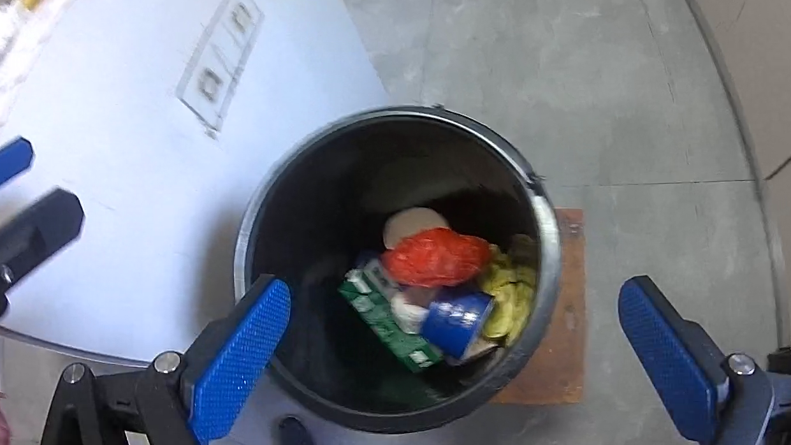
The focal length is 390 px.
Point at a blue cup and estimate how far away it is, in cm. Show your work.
Position in the image: (457, 316)
Edges: (429, 306), (479, 332)
Size in pixels = √((479 - 429)² + (332 - 306)²) = 56 px
True size ≈ 5.2 cm
Distance from the camera = focal length × true size / size in pixels = 390 × 5.2 / 56 = 36.2 cm
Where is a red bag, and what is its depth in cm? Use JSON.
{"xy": [437, 257], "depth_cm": 34.4}
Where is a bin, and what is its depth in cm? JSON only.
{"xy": [259, 211], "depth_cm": 28.2}
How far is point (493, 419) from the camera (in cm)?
73.9
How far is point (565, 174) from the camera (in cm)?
97.1
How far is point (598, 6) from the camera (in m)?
1.213
